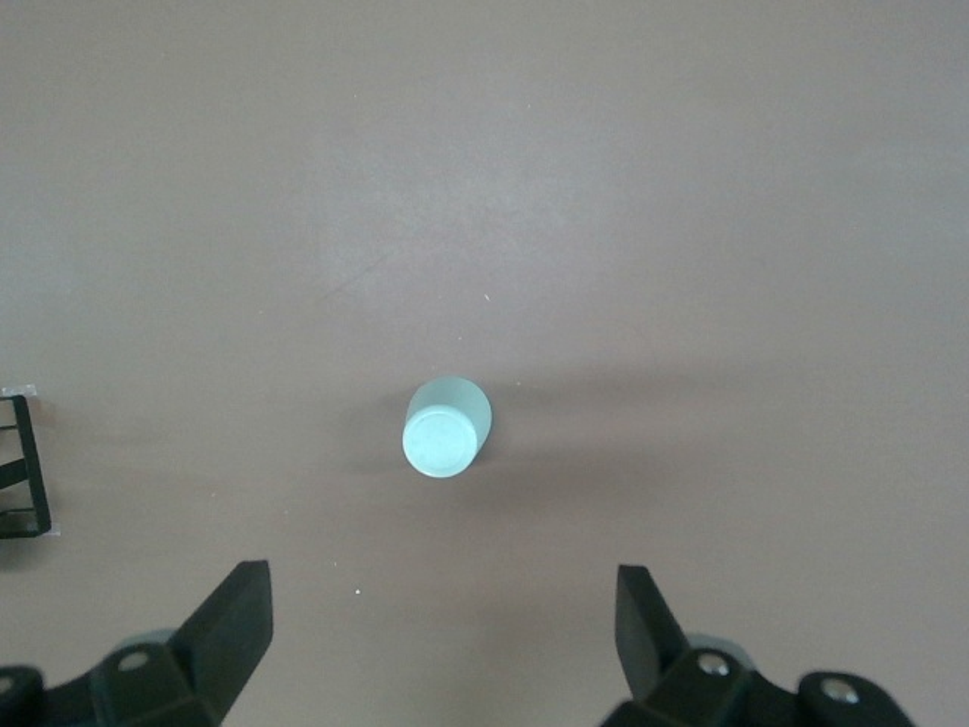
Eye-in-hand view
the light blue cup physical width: 6.0 centimetres
